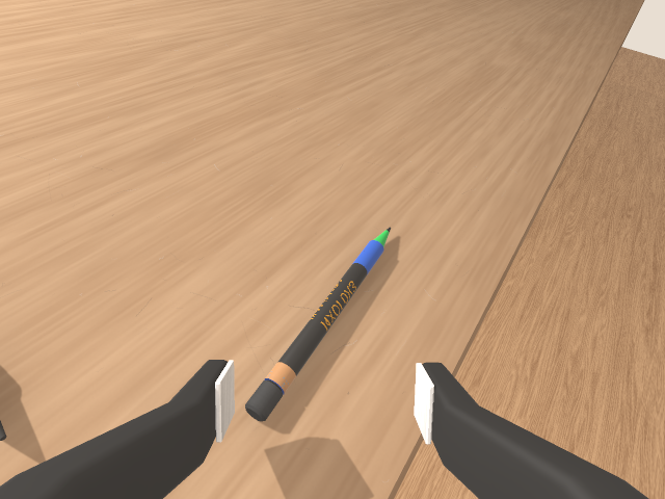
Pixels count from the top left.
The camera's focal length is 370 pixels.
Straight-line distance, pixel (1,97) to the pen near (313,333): 12 inches.
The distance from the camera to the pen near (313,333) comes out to 6 inches.
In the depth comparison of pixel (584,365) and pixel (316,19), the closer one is pixel (316,19).
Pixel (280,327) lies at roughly 7 inches from the camera.
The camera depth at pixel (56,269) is 7 inches.
